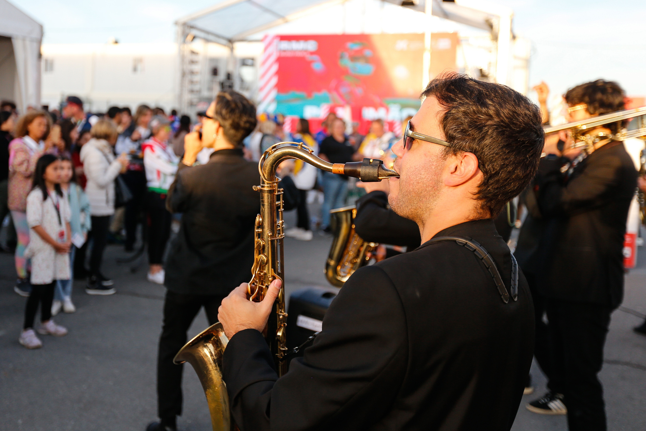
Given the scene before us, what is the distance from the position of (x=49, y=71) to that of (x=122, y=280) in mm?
28027

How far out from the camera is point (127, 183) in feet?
20.4

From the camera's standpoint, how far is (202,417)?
10.2ft

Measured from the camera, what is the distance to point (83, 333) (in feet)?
14.0

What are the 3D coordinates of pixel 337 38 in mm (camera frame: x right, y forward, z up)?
(412, 13633, 4851)

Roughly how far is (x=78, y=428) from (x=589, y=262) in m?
3.01

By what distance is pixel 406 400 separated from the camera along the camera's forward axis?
102 centimetres

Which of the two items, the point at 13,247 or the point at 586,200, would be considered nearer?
the point at 586,200

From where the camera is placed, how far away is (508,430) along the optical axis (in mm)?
1237

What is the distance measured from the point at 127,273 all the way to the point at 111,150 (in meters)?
1.49

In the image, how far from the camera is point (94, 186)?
5410 mm

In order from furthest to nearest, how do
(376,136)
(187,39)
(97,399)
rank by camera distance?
(187,39), (376,136), (97,399)

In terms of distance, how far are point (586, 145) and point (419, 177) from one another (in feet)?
5.99

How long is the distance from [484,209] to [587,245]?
5.51 ft

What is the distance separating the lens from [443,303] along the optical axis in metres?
1.03

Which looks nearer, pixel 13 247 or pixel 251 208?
pixel 251 208

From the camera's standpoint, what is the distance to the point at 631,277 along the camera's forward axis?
646 cm

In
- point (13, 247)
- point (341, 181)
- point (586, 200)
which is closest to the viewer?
point (586, 200)

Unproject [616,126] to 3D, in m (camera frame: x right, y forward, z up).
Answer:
(1.51, 2.56, 0.46)

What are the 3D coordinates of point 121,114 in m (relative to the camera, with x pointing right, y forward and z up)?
(-3.36, 8.29, 1.68)

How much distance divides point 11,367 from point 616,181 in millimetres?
4094

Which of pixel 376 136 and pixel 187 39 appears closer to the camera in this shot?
pixel 376 136

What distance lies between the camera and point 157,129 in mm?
5848
